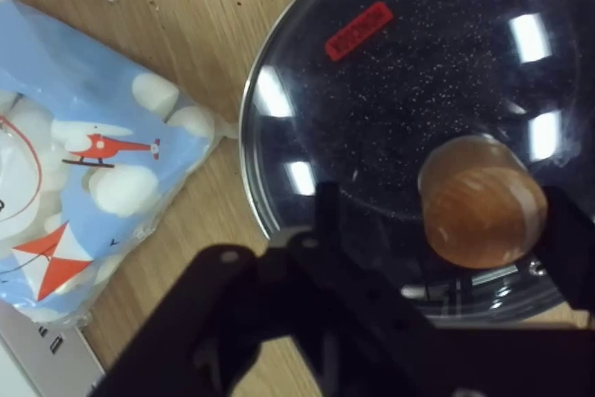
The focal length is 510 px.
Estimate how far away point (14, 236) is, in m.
0.227
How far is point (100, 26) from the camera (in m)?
0.260
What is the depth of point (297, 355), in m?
0.344
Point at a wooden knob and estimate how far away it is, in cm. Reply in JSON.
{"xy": [484, 213], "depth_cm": 14.0}
